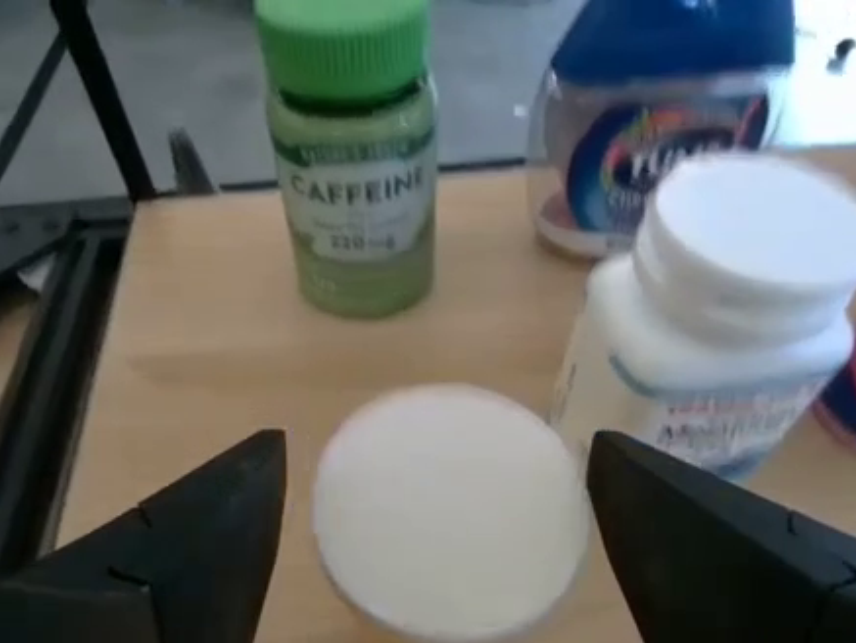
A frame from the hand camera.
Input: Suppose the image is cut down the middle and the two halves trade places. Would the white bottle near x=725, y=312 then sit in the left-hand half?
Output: yes
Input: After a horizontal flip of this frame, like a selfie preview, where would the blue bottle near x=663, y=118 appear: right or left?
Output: left
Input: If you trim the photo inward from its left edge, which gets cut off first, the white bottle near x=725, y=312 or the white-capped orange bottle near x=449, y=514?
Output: the white-capped orange bottle
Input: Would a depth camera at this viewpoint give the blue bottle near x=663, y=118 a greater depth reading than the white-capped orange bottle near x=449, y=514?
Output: yes
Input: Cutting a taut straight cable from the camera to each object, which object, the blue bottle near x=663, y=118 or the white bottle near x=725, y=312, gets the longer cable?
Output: the blue bottle
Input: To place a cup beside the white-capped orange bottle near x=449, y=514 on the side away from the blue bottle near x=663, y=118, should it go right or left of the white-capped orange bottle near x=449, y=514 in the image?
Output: left
